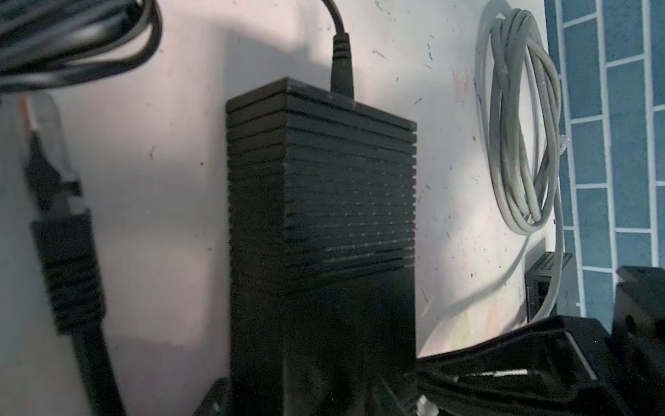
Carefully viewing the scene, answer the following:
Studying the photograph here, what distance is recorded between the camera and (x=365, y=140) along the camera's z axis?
10.5 cm

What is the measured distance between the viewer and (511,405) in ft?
0.424

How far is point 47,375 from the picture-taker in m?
0.065

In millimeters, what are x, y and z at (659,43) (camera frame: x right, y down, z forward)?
(393, -188, 447)

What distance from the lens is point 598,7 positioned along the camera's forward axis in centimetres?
46.7

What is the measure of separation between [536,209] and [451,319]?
0.532ft

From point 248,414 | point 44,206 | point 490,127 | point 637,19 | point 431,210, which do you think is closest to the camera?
point 44,206

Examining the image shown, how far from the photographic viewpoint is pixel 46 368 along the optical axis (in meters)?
0.065

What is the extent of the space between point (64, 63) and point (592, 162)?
629mm

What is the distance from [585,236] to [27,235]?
66.8 centimetres

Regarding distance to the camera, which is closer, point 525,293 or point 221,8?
point 221,8

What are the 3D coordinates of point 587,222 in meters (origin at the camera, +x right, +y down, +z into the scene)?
(0.382, 0.020, 0.550)

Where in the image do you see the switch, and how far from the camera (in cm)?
(539, 277), 34.1 cm

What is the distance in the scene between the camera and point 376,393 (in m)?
0.087

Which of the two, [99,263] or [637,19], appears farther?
[637,19]

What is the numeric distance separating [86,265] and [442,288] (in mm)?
189

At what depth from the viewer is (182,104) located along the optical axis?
0.088 m

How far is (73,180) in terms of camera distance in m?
0.069
